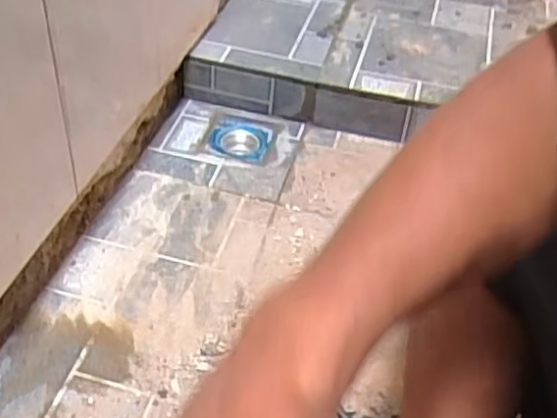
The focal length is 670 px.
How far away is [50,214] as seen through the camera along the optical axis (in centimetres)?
75.3

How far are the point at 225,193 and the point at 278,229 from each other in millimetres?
103

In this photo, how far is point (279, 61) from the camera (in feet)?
3.601

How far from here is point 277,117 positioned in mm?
1117

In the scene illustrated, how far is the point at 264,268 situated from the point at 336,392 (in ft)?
1.934

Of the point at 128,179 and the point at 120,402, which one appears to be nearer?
the point at 120,402

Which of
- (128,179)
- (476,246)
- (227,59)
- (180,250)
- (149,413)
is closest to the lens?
(476,246)

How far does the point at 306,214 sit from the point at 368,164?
15.4 centimetres

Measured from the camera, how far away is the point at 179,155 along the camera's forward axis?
103.2 centimetres

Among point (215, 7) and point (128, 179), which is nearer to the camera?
point (128, 179)

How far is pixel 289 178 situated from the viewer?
1.020 m

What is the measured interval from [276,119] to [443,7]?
478 mm

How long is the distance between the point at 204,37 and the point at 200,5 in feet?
0.183

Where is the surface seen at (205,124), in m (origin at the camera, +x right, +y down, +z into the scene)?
(-0.121, -0.139, 1.092)

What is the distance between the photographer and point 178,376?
73.4cm

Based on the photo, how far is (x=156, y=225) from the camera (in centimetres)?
90.9

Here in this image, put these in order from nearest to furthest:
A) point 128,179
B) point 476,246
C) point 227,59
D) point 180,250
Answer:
1. point 476,246
2. point 180,250
3. point 128,179
4. point 227,59

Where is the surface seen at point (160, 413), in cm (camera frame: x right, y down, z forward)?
(-12.6, 21.7, 69.5)

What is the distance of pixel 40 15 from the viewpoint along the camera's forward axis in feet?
2.069

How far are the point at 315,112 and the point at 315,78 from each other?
2.16 inches

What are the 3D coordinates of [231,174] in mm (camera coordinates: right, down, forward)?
(-71, -52, 1007)

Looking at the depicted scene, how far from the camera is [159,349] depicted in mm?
760
